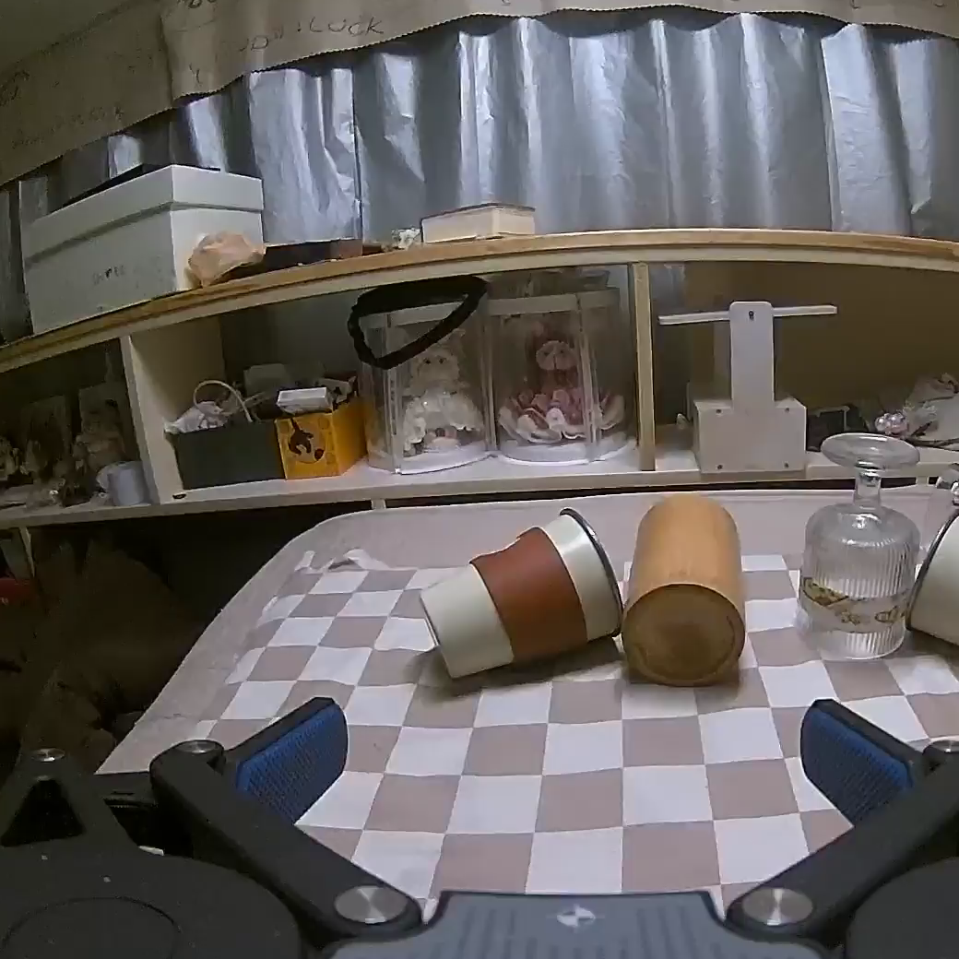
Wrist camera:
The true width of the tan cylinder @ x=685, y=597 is 62 millimeters.
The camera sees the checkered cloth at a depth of 318 millimeters.
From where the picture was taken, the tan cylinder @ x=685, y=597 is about 357 millimeters away.
